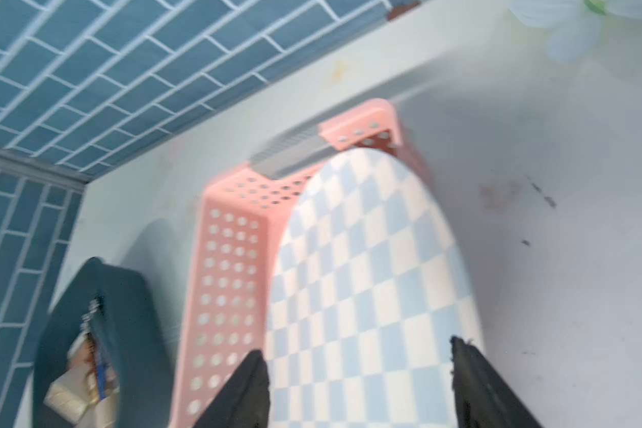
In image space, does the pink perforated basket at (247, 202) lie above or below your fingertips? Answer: The pink perforated basket at (247, 202) appears above the fingertips in the 2D image.
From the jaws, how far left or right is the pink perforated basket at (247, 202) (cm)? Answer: Around 11.0 cm left.
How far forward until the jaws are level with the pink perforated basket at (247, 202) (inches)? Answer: Approximately 9.3 in.
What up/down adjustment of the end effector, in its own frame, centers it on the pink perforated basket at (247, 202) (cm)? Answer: Shift 10.2 cm down.
